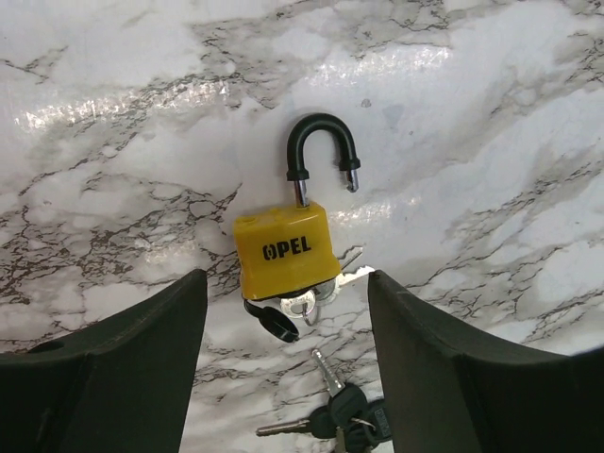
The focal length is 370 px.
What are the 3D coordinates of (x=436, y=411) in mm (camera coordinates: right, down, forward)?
(26, 36, 72)

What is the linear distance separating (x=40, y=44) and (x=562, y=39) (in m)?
0.235

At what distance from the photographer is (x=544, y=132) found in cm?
19.6

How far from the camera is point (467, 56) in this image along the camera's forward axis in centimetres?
17.5

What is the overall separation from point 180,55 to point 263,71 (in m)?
0.036

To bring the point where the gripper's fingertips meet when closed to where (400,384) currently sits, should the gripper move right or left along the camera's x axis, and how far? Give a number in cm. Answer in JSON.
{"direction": "right", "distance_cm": 3.2}

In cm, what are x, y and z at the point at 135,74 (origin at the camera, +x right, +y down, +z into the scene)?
(-7.3, -6.7, 15.7)

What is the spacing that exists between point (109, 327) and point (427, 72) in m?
0.169

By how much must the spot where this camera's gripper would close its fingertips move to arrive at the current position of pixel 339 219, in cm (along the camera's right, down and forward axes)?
(2.5, -2.5, 4.8)

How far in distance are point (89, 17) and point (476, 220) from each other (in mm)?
211

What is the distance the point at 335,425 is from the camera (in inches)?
9.65

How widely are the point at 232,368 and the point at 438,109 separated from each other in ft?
0.612

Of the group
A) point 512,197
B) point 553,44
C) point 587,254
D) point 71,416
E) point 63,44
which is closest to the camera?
point 71,416

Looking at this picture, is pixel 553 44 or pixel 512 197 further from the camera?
pixel 512 197

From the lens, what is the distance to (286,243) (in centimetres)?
16.9

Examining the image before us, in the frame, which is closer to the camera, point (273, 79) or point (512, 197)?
point (273, 79)

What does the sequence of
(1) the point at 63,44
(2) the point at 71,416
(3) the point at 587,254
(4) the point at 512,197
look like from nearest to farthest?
1. (2) the point at 71,416
2. (1) the point at 63,44
3. (4) the point at 512,197
4. (3) the point at 587,254

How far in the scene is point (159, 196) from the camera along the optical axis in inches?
7.03

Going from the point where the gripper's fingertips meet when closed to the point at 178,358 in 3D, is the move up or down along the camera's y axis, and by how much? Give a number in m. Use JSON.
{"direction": "down", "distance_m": 0.020}

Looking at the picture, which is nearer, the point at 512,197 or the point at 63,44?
the point at 63,44

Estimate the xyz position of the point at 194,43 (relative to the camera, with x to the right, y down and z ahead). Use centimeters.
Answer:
(-4.7, -8.0, 15.6)

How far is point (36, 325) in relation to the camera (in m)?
0.195

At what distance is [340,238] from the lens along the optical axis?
0.202 m

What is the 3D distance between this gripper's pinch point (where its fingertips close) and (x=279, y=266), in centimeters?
2.2

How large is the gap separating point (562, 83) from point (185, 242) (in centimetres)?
21.0

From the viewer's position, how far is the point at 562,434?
43 mm

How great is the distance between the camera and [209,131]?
0.560 ft
